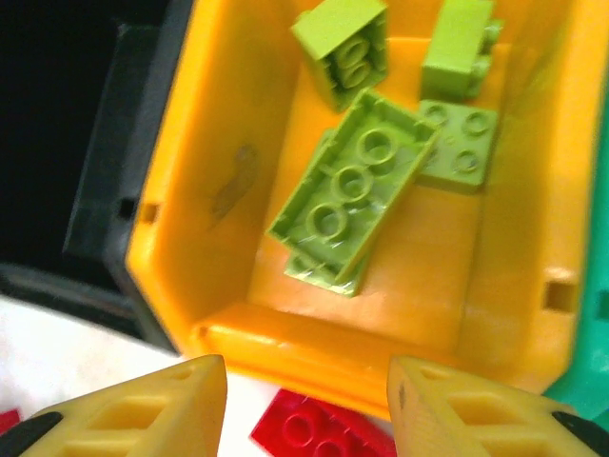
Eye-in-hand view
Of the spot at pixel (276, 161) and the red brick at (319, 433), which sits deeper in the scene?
That would be the spot at pixel (276, 161).

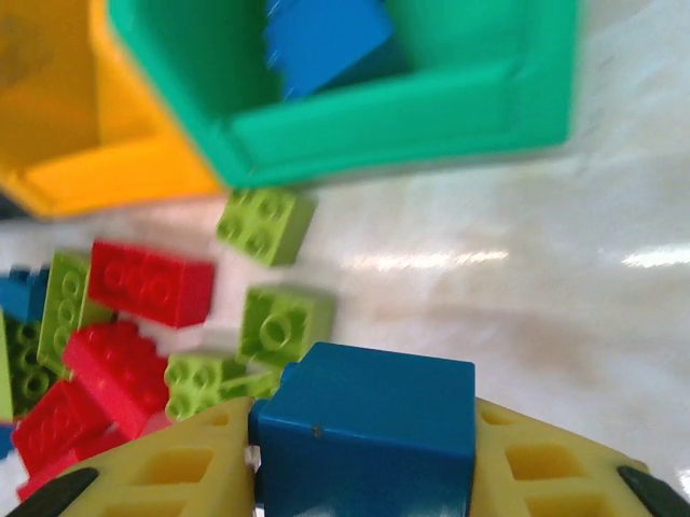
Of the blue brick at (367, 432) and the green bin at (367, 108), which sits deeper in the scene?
That would be the green bin.

